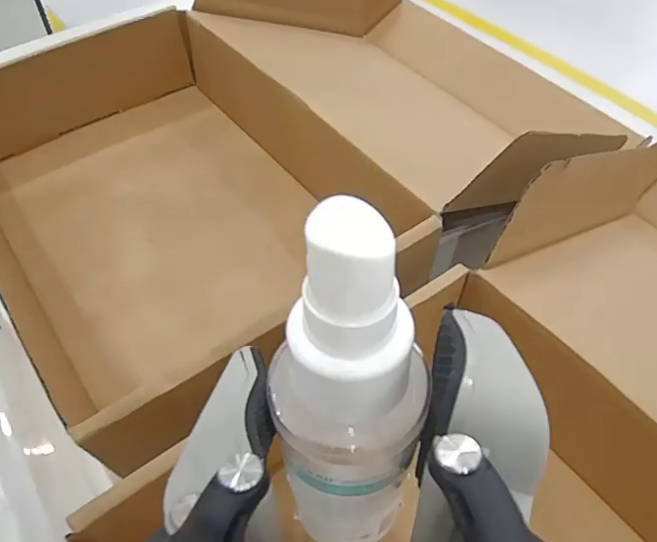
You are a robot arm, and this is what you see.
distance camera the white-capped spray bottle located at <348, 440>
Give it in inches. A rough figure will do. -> 4
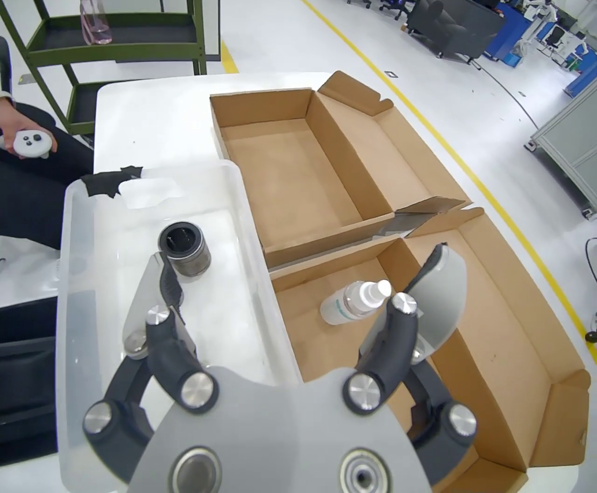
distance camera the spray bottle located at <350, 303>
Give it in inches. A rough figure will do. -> 9
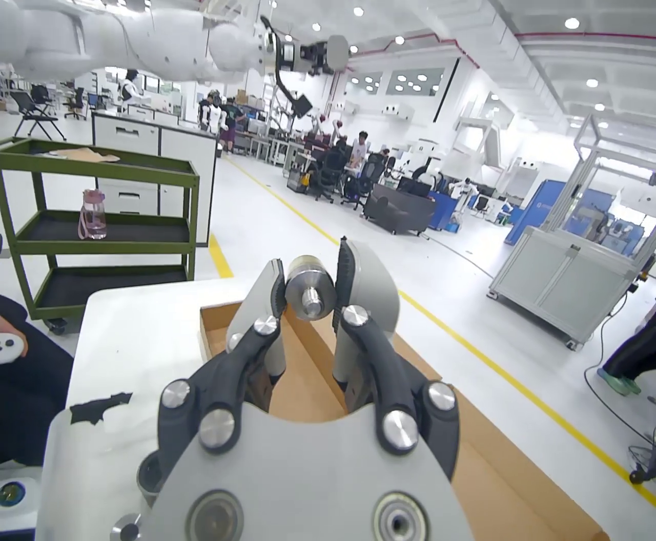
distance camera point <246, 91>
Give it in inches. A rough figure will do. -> 204
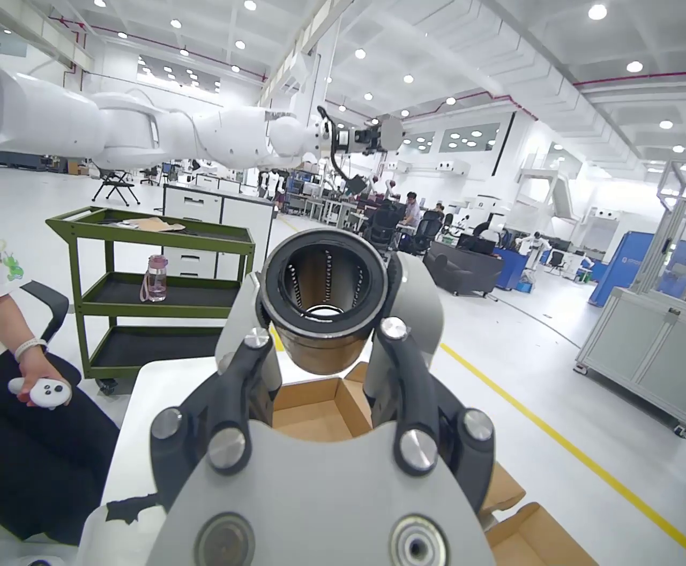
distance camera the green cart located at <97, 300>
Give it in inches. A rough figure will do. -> 41
